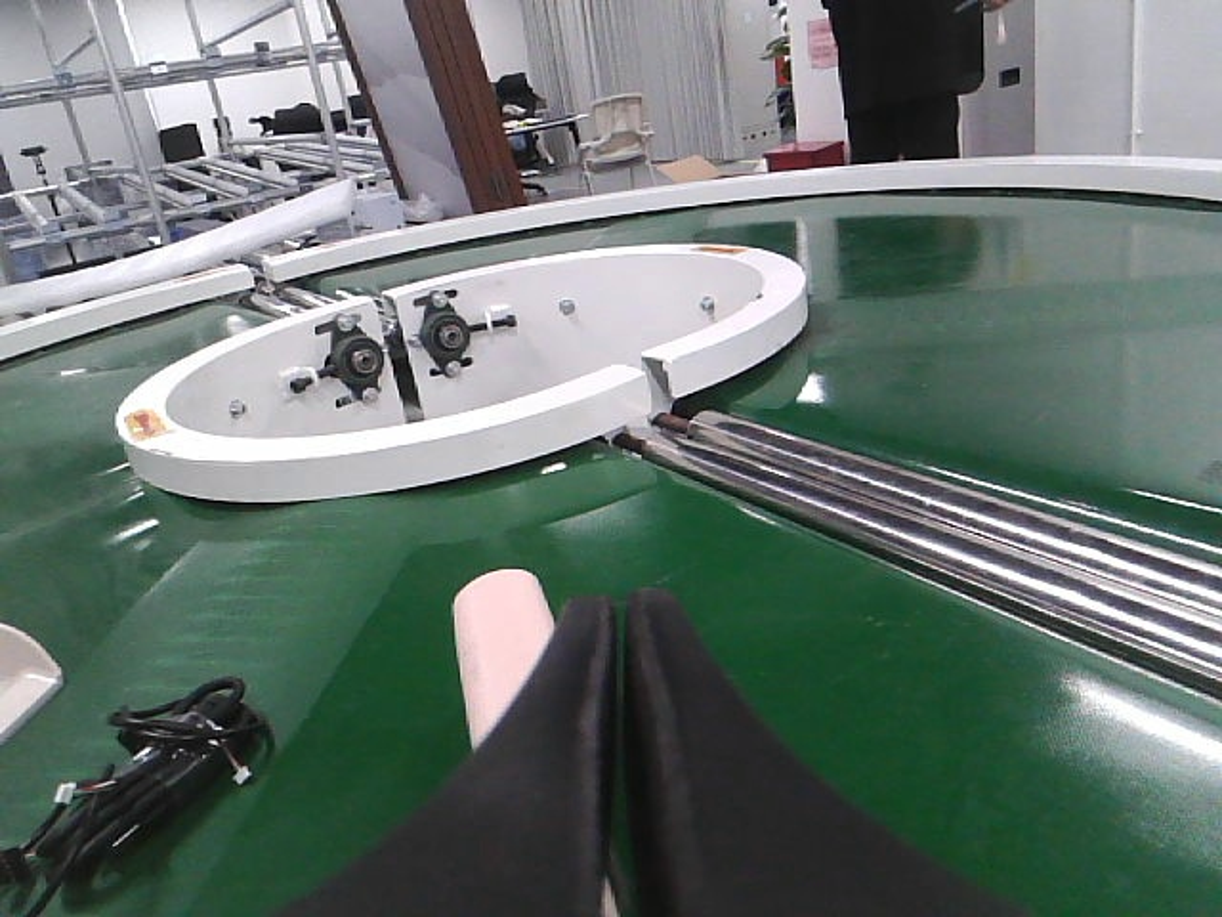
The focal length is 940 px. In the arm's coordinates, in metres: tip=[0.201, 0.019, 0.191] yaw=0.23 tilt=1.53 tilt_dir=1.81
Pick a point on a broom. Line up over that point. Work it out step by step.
Broom: pixel (499, 640)
Going straight down, the gripper lands: below the picture
Error right in the picture ≈ -0.056 m
Error up in the picture ≈ 0.193 m
Picture right, in the arm's axes = (cos(yaw), sin(yaw)) = (cos(0.23), sin(0.23)) = (0.974, 0.228)
Picture up, in the arm's axes = (-sin(yaw), cos(yaw)) = (-0.228, 0.974)
Move = error right × picture right + error up × picture up = -0.056 × (0.974, 0.228) + 0.193 × (-0.228, 0.974) = (-0.099, 0.175) m
Target = tip + move = (0.201, 0.019) + (-0.099, 0.175) = (0.102, 0.194) m
Distance to move = √((-0.099)² + 0.175²) = 0.201 m
Lined up before moving (within 0.02 m)? 0.201 ≥ 0.02, so no
